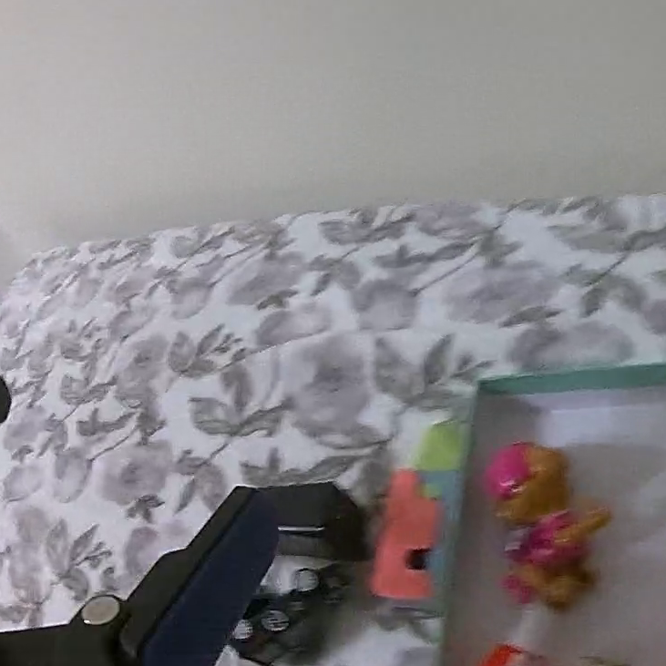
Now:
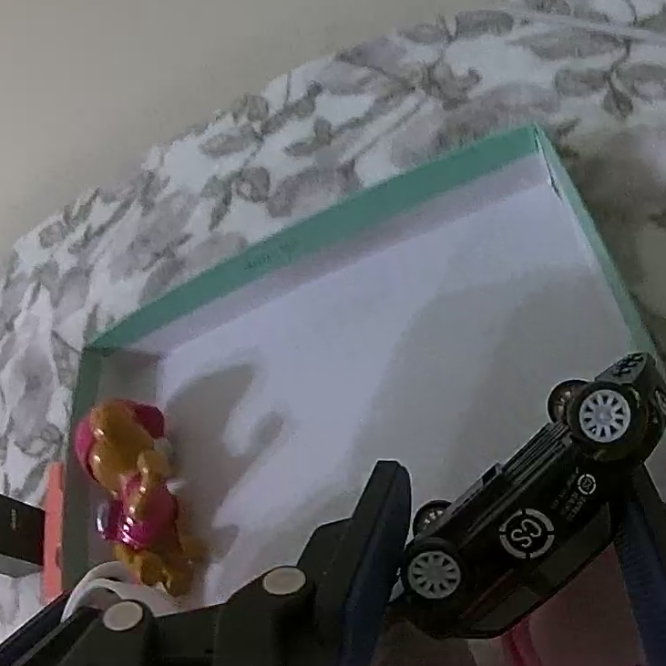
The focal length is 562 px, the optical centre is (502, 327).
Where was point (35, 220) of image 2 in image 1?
[312, 206]
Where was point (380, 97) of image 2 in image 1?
out of view
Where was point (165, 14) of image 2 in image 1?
[550, 97]
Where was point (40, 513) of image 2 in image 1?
[362, 510]
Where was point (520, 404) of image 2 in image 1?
out of view
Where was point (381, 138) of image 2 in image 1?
out of view
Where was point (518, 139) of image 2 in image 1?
out of view
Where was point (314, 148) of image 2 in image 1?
out of view
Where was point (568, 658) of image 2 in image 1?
out of view
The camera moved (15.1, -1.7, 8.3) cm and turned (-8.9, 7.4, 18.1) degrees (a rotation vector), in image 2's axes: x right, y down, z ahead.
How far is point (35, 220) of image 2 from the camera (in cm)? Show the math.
Same point in image 1: (312, 206)
Lens distortion: too large to triangulate
Depth by eye: about 39.5 cm
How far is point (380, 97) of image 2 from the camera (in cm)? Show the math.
Same point in image 1: out of view, so can't triangulate
Depth by eye: about 28.2 cm
